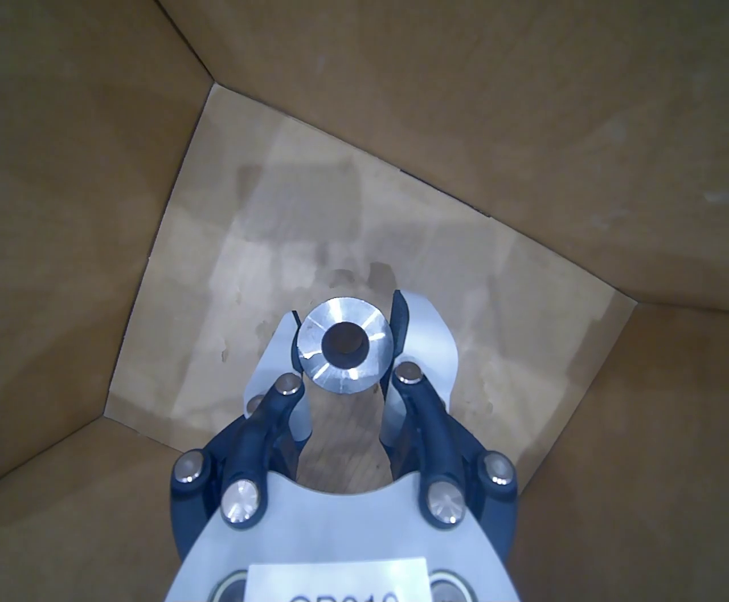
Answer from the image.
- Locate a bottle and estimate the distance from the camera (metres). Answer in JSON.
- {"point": null, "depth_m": null}
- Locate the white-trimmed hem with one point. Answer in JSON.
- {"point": null}
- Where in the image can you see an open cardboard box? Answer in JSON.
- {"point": [398, 86]}
